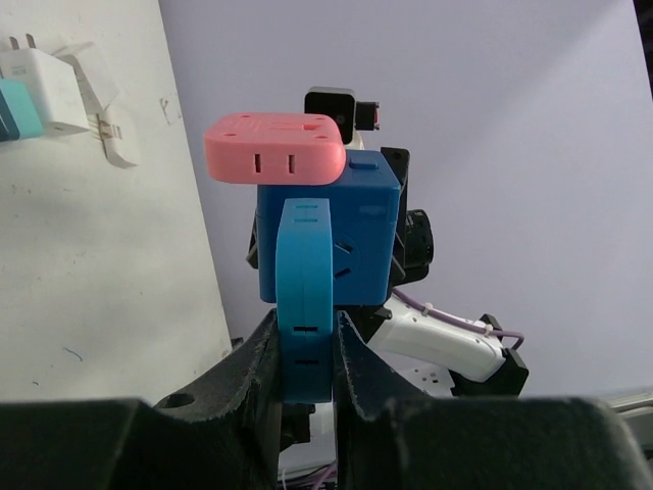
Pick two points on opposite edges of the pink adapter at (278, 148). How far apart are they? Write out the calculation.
Actual size ≈ 5.3 cm
Edge pixels: (204, 147), (345, 150)
Size in pixels = √((345 − 204)² + (150 − 147)²) = 141 px
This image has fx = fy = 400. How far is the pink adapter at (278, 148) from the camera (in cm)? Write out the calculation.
Distance from the camera = focal length × actual size ÷ size in pixels = 400 × 5.3 ÷ 141 = 15.0 cm
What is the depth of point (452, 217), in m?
0.82
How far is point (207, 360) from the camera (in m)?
0.62
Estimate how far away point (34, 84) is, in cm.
30.1
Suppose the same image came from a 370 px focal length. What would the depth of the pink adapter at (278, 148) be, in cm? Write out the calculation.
Distance from the camera = focal length × actual size ÷ size in pixels = 370 × 5.3 ÷ 141 = 13.9 cm
